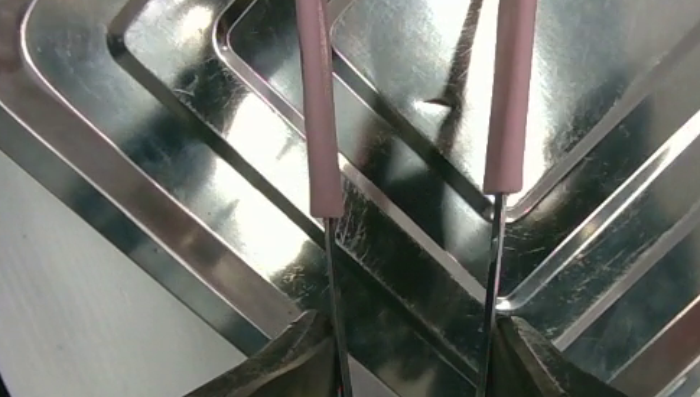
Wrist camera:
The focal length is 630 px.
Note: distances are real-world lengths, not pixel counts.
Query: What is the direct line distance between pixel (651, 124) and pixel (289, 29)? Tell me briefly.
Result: I'd say 118mm.
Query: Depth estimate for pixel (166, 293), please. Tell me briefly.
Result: Depth: 215mm.
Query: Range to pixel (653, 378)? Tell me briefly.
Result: About 202mm from the camera.
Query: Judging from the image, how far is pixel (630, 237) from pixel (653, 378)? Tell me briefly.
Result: It comes to 51mm.
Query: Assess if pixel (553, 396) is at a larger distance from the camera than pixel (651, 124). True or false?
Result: false
